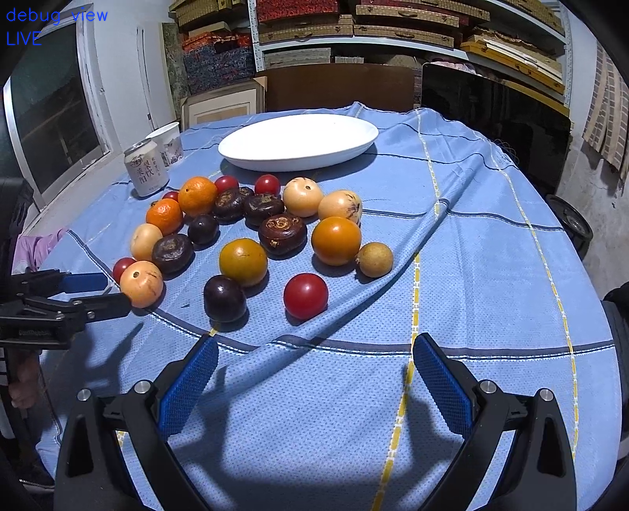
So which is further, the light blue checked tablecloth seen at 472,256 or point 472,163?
Point 472,163.
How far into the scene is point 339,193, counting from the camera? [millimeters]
~200 mm.
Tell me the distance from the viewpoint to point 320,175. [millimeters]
~298 mm.
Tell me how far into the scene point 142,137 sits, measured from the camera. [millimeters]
~1061 mm.
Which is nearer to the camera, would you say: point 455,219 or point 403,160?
Point 455,219.
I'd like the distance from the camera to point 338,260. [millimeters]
~178 mm.
